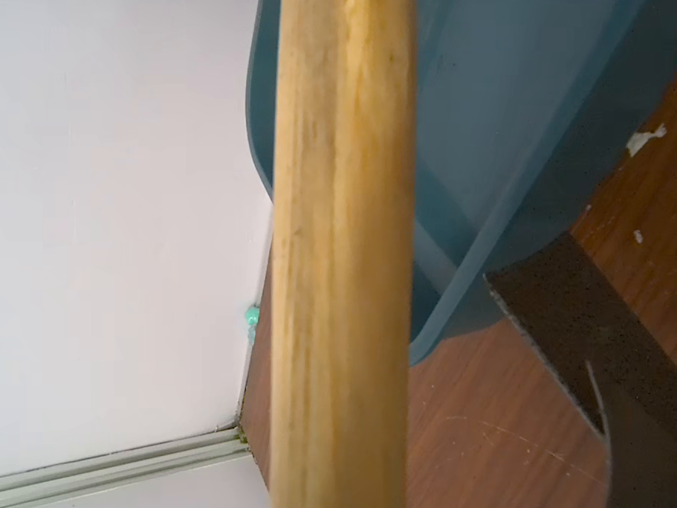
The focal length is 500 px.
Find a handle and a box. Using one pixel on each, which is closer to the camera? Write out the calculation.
Handle: pixel (342, 200), depth ≈ 7.9 cm
Box: pixel (501, 44), depth ≈ 24.1 cm
Compare the depths: 7.9 < 24.1
Closer to the camera: handle
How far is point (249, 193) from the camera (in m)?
0.515
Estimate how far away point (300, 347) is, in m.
0.078
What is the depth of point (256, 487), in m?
0.660
